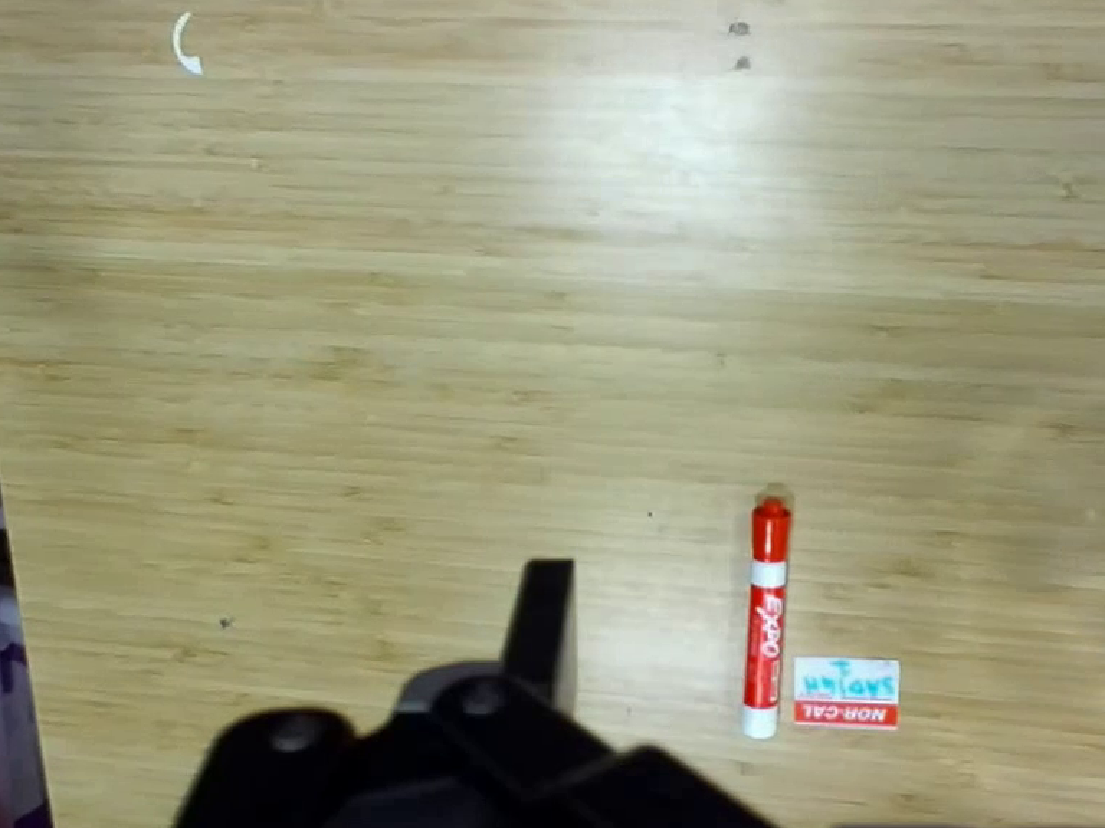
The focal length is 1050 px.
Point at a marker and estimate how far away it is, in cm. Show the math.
Pixel: (766, 638)
Endpoints: (762, 738), (772, 492)
Size in pixels = √((772 - 762)² + (738 - 492)²) = 246 px
Real size ≈ 12.4 cm
Distance = focal length × real size / size in pixels = 1050 × 12.4 / 246 = 52.9 cm
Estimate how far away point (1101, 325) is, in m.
0.455
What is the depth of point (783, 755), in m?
0.544
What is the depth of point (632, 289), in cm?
48.3
